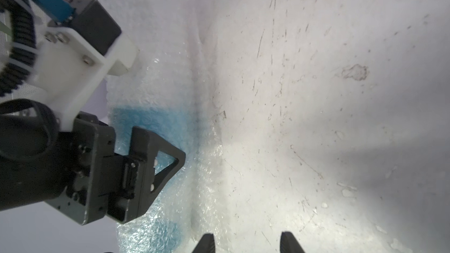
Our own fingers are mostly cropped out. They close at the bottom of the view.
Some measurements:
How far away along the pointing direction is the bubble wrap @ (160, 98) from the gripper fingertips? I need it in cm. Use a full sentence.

Counting only the direction the gripper points, the bubble wrap @ (160, 98) is ahead of the jaw tips by 12.9 cm.

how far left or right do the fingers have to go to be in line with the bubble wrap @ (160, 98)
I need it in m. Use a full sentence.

To line the gripper up with the bubble wrap @ (160, 98), it needs to move 0.093 m to the left.

